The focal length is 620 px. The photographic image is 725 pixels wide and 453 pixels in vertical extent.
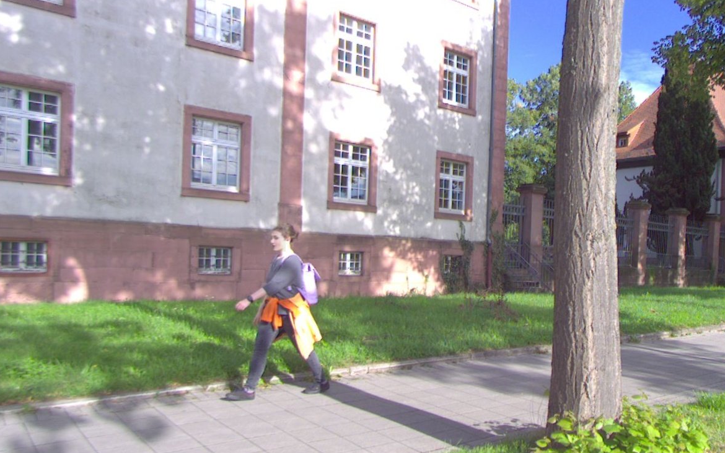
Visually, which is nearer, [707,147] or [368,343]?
[368,343]

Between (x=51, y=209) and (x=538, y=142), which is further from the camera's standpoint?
(x=538, y=142)

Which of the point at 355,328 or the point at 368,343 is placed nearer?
the point at 368,343

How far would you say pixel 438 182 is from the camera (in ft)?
62.1

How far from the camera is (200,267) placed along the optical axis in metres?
15.0

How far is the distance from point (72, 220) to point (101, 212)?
582mm

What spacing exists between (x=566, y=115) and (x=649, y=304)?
39.6 feet

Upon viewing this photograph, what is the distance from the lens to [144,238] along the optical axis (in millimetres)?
14235

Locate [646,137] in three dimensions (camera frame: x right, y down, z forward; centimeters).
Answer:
(1712, -522, 3549)

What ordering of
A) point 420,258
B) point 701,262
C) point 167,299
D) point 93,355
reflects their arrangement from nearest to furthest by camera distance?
point 93,355 < point 167,299 < point 420,258 < point 701,262

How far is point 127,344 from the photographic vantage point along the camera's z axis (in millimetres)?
7159

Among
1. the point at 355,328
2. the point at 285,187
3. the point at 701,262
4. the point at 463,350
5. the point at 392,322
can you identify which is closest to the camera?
the point at 463,350

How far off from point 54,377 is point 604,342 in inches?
287

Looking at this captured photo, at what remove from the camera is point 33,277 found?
13.1 metres

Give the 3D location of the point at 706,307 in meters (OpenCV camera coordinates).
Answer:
(8.45, 1.88, 14.10)

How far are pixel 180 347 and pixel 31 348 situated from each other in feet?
4.75

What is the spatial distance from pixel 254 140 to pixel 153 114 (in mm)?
2322

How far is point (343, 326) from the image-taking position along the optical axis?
8815 millimetres

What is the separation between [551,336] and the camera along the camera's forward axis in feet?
29.9

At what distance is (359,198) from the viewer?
57.6 feet

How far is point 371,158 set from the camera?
1766 centimetres

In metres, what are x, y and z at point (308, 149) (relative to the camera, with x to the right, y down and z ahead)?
(-1.33, -1.92, 16.53)

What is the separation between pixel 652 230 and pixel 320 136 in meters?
21.0
